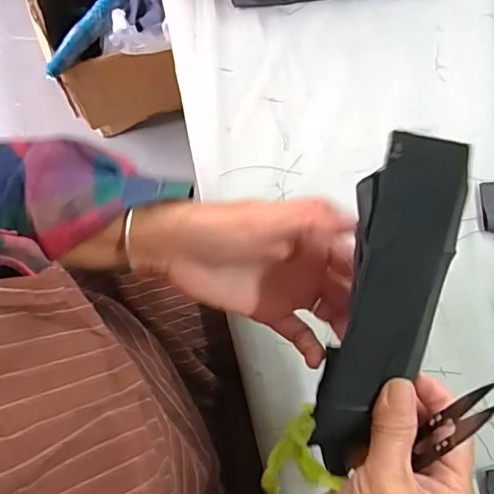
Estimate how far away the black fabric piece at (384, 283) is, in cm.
25.5
